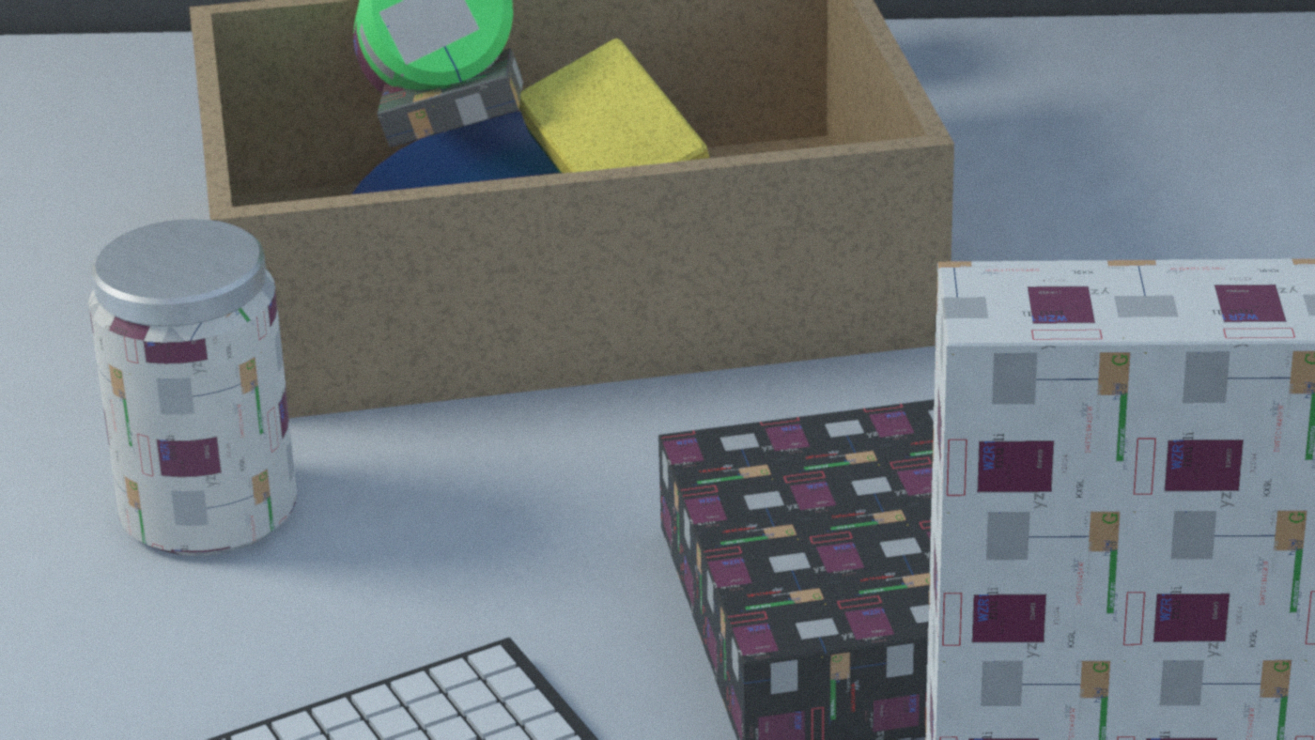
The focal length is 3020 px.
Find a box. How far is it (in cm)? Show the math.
Position in the image: (451, 103)
Endpoints: (380, 119), (521, 77)
Span in the image = sqrt((521 - 380)^2 + (119 - 77)^2) = 147 px
Real span: about 8.0 cm
Depth = focal length * real span / span in the image = 3020 * 8.0 / 147 = 164.4 cm
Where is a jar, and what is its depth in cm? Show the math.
Position in the image: (193, 386)
Endpoints: (172, 221), (214, 553)
Span in the image = sqrt((214 - 172)^2 + (553 - 221)^2) = 335 px
Real span: about 16.1 cm
Depth = focal length * real span / span in the image = 3020 * 16.1 / 335 = 145.1 cm
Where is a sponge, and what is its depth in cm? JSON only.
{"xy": [606, 115], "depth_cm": 162.6}
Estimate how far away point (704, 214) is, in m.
1.545
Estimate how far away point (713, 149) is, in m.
1.806
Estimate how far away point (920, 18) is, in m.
1.972
